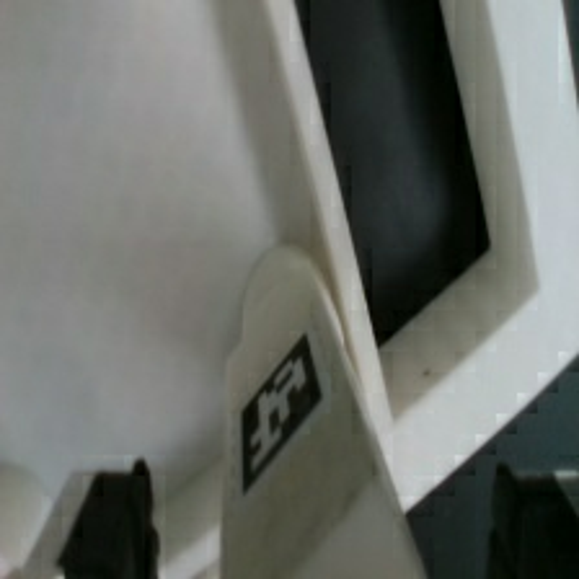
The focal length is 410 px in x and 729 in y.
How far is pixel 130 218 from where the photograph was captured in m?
0.140

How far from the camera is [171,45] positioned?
133 mm

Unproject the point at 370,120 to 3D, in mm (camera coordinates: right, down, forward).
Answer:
(28, -34, 148)

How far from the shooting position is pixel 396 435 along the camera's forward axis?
0.139 meters

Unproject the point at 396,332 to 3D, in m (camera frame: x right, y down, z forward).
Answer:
(0.041, 0.011, 0.164)

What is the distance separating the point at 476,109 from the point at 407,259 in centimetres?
3.8

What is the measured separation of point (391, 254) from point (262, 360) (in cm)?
6.8

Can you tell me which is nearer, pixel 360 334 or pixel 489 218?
pixel 360 334

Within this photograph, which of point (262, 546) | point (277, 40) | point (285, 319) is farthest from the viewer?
point (277, 40)

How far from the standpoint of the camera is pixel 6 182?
0.134 m

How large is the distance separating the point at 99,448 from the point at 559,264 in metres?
0.165

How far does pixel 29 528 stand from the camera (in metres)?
0.144

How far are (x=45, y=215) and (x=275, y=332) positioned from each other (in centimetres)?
8.4

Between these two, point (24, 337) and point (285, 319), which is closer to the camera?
point (285, 319)

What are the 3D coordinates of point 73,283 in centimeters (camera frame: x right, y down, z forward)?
(-7.6, 0.0, 14.2)

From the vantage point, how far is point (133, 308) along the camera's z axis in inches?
5.74

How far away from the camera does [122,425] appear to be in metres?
0.153

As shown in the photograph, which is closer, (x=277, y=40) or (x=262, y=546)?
(x=262, y=546)

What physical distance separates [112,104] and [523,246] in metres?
0.139

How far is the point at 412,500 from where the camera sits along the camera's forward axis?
143 millimetres

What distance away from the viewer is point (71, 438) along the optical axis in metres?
0.152

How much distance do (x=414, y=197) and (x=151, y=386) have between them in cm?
10.7

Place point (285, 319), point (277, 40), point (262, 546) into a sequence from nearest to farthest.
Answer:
1. point (262, 546)
2. point (285, 319)
3. point (277, 40)
